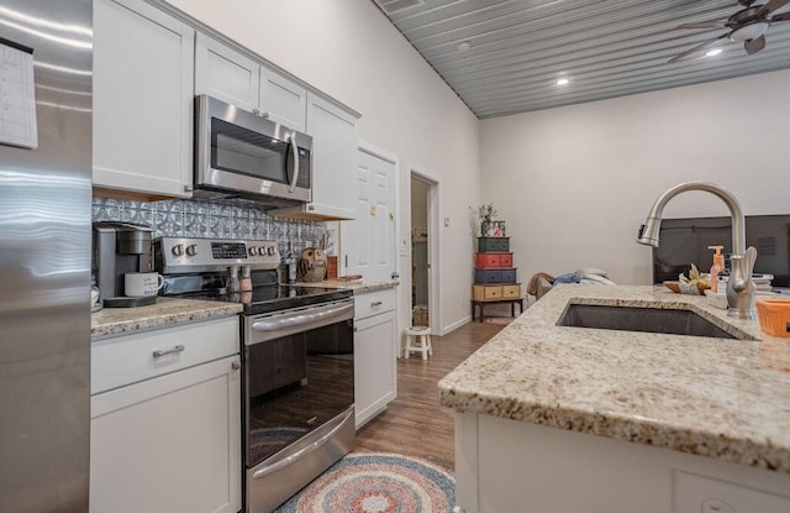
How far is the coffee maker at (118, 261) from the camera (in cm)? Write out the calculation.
Edges: (106, 221), (106, 305)
Real span ≈ 32.6 cm
Apparent span = 305 - 221 = 84 px
Focal length ≈ 400 px
Distance from the camera = focal length * real span / apparent span = 400 * 32.6 / 84 = 155.2 cm
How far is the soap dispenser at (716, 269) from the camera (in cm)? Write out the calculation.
Edges: (716, 245), (718, 293)
Real span ≈ 19.0 cm
Apparent span = sqrt((718 - 716)^2 + (293 - 245)^2) = 48 px
Distance from the camera = focal length * real span / apparent span = 400 * 19.0 / 48 = 158.3 cm
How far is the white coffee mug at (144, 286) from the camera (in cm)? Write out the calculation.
Edges: (123, 285), (164, 285)
Real span ≈ 15.3 cm
Apparent span = 164 - 123 = 41 px
Distance from the camera = focal length * real span / apparent span = 400 * 15.3 / 41 = 149.3 cm
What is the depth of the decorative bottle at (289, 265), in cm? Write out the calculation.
Edges: (289, 240), (290, 283)
Real span ≈ 28.2 cm
Apparent span = sqrt((290 - 289)^2 + (283 - 240)^2) = 43 px
Distance from the camera = focal length * real span / apparent span = 400 * 28.2 / 43 = 262.3 cm
